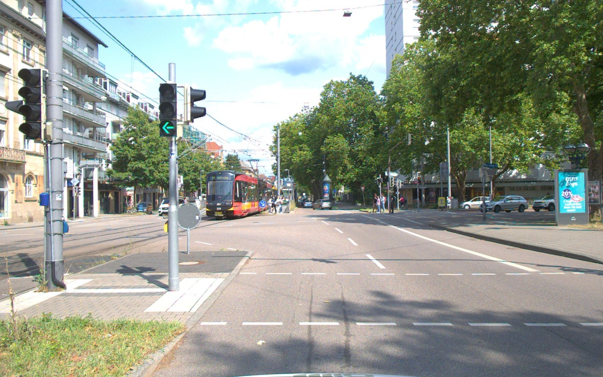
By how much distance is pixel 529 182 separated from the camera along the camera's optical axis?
257 feet

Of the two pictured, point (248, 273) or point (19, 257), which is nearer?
point (248, 273)

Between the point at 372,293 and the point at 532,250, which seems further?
the point at 532,250

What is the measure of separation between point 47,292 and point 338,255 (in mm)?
7369

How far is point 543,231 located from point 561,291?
12.4 metres

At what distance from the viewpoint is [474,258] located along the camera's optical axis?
1292 cm

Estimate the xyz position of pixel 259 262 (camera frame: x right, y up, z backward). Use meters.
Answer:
(-1.10, -1.72, -11.82)

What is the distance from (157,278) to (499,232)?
615 inches

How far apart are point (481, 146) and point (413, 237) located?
38.9 meters

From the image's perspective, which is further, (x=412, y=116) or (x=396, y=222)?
(x=412, y=116)

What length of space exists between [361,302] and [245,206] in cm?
3685

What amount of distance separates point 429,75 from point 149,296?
1057 inches

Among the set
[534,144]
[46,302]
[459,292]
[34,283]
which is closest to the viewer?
[46,302]

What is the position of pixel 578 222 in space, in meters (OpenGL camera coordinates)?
(11.97, -1.54, -22.31)

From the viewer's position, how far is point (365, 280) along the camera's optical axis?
368 inches

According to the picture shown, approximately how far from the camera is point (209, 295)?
782 centimetres

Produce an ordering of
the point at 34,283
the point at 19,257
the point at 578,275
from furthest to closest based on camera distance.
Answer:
the point at 19,257
the point at 578,275
the point at 34,283

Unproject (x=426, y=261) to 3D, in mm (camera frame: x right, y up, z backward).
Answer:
(2916, -1761, -12366)

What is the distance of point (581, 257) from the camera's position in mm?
12738

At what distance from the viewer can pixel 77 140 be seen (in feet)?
166

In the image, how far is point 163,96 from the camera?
784 centimetres

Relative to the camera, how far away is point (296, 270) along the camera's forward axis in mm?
10645

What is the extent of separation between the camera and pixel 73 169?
50996mm
